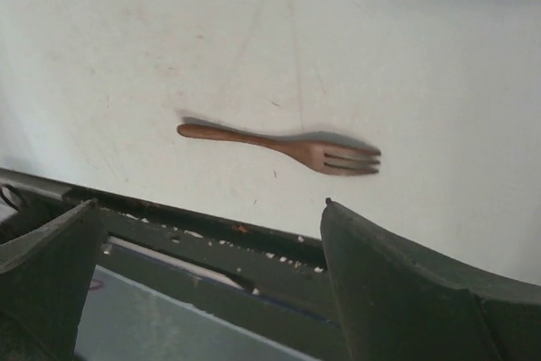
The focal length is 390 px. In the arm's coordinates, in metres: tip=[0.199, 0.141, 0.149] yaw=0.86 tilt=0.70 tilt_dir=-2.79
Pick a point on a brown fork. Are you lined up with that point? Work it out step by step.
Brown fork: pixel (341, 160)
Going straight down, the gripper lands at: (341, 95)
Offset right in the picture ≈ 0.010 m
Offset up in the picture ≈ -0.043 m
Picture right, in the arm's axes = (cos(yaw), sin(yaw)) = (cos(0.86), sin(0.86)) = (0.652, 0.758)
Picture up, in the arm's axes = (-sin(yaw), cos(yaw)) = (-0.758, 0.652)
Move = offset right * picture right + offset up * picture up = 0.010 * (0.652, 0.758) + (-0.043) * (-0.758, 0.652) = (0.039, -0.020) m
Target = tip + move = (0.199, 0.141) + (0.039, -0.020) = (0.238, 0.121) m
Distance to move = sqrt(0.039^2 + (-0.020)^2) = 0.044 m
Lined up (within 0.02 m)? 0.044 >= 0.02, so no
